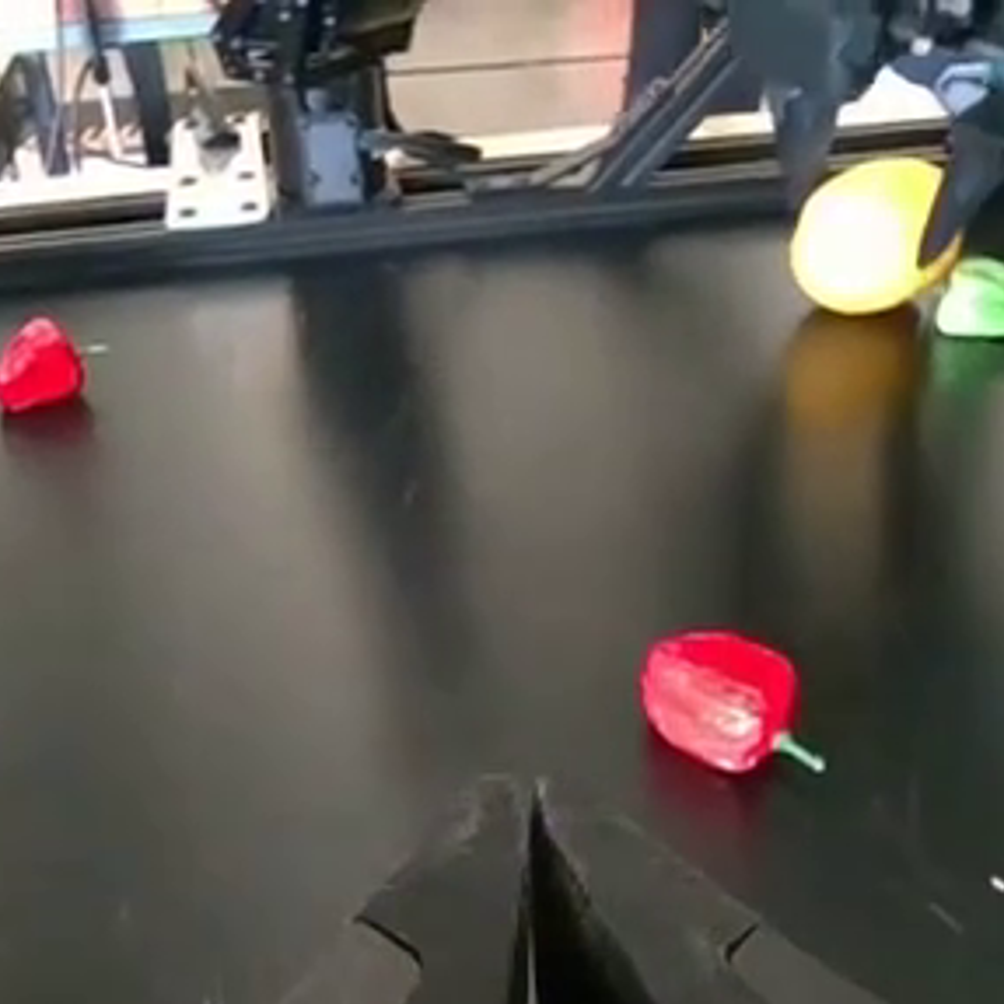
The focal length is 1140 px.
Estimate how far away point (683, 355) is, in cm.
44.5
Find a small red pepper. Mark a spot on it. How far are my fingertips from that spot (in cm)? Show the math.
Where the fingertips would meet: at (536, 838), depth ≈ 11.0 cm
Small red pepper: at (715, 676), depth ≈ 26.4 cm
Forward = object depth − fingertip depth = 26.4 − 11.0 = 15.4 cm
Right of the fingertips ≈ 5.6 cm
Down from the fingertips ≈ -1.0 cm
Distance = √(forward² + right² + down²) = √(15.4² + 5.6² + (-1.0)²) = 16.4 cm
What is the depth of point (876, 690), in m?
0.289
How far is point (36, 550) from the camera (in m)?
0.359
